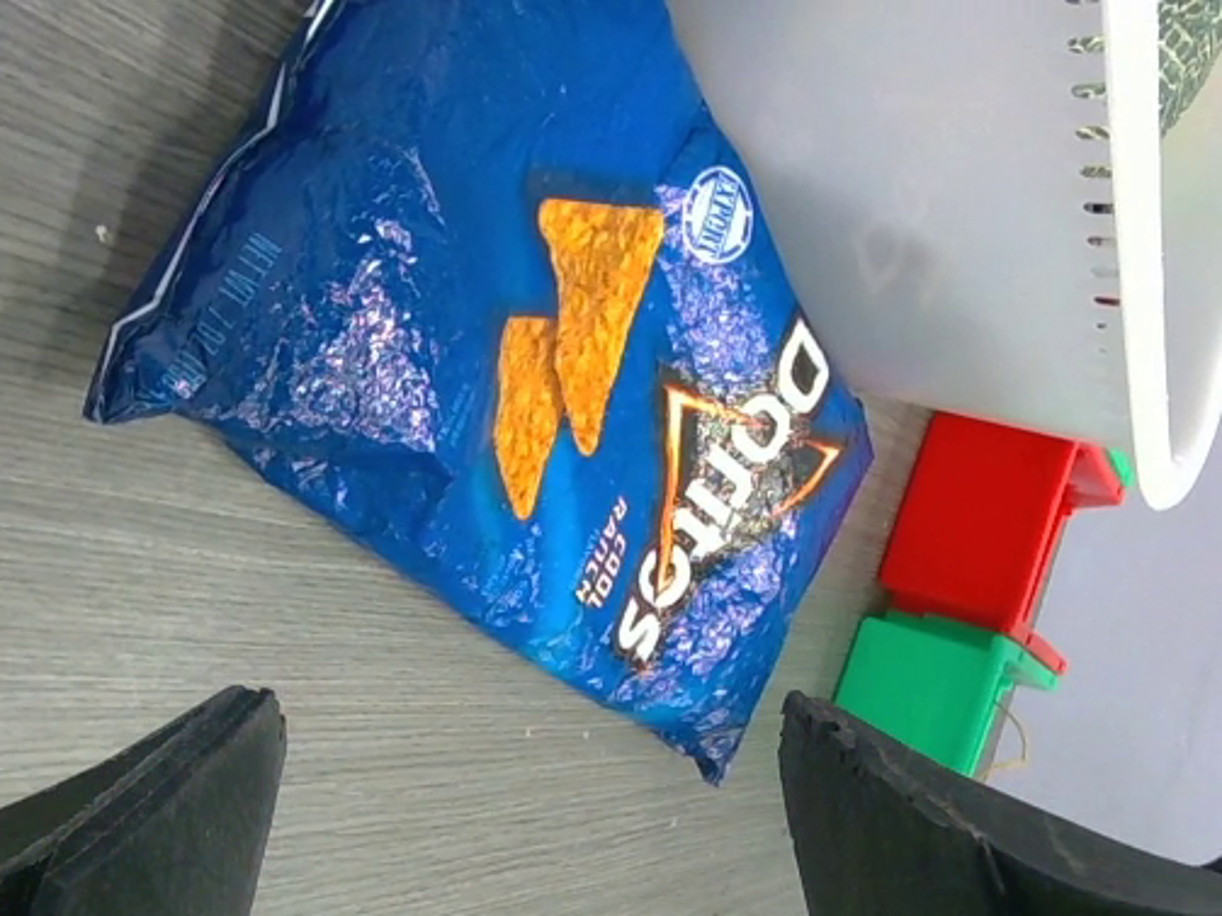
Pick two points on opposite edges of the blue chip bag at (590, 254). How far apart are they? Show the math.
Actual size ≈ 16.4 cm
Edge pixels: (405, 573), (693, 80)
Size in pixels = sqrt((693 - 405)^2 + (573 - 80)^2) = 571 px
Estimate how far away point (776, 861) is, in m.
0.528
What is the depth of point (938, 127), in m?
0.237
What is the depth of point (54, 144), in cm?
18.5
